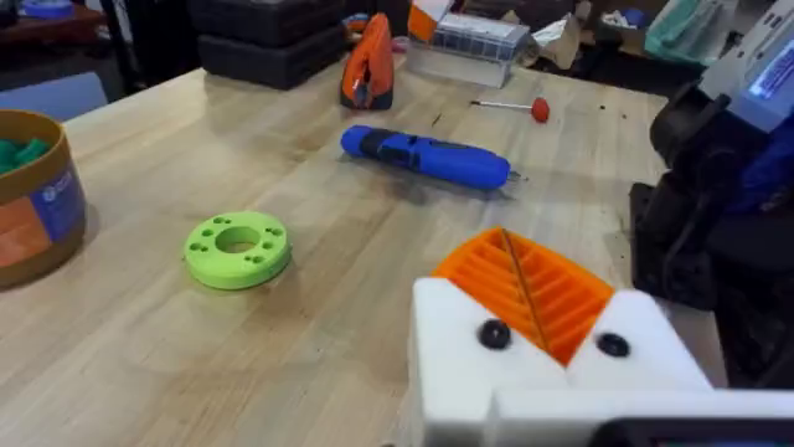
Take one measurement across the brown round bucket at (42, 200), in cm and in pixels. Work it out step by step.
Real size ≈ 13.7 cm
Edge pixels: (42, 116), (42, 273)
Size in the image = 273 − 116 = 157 px
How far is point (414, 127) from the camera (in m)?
0.655
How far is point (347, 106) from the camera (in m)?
0.685
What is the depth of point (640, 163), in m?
0.625
